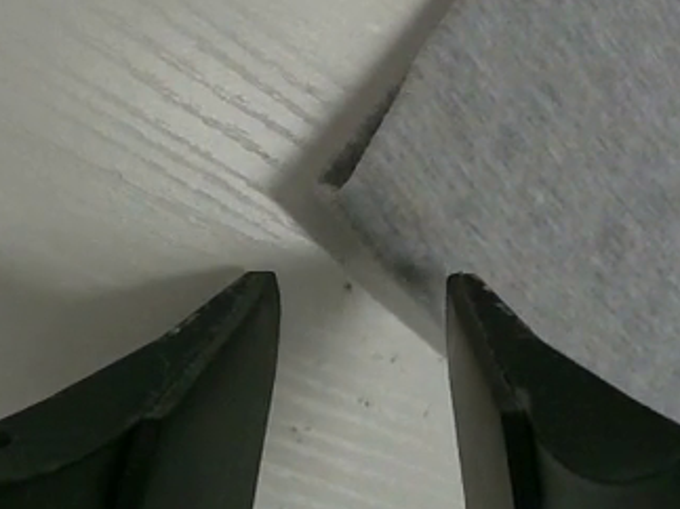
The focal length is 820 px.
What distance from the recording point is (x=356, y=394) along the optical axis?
169 millimetres

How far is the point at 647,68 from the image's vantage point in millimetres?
195

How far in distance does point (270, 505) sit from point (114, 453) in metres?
0.09

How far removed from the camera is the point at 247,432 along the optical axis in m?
0.13

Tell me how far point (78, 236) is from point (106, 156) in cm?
1.4

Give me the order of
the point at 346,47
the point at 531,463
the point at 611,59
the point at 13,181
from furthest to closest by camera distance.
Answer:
the point at 611,59
the point at 346,47
the point at 13,181
the point at 531,463

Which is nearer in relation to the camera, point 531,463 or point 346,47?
point 531,463

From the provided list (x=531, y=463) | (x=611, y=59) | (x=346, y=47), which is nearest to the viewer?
(x=531, y=463)

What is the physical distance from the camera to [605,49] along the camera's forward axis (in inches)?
7.38

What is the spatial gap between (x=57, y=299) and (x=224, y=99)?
4.5 centimetres

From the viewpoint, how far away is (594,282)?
0.20 meters

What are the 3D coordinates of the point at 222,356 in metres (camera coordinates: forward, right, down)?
(0.109, -0.015, 0.013)

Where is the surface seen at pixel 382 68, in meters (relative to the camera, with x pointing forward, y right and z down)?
(0.162, 0.008, -0.037)

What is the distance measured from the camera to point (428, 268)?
173 millimetres

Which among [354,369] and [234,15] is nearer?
[234,15]

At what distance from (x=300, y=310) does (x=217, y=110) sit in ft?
0.14

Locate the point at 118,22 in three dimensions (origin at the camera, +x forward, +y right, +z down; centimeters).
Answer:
(13.7, -3.7, -3.9)

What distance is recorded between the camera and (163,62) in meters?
0.14

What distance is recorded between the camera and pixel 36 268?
0.14 metres

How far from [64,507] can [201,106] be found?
3.83 inches

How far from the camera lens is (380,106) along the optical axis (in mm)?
163

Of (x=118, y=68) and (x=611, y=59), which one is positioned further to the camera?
(x=611, y=59)
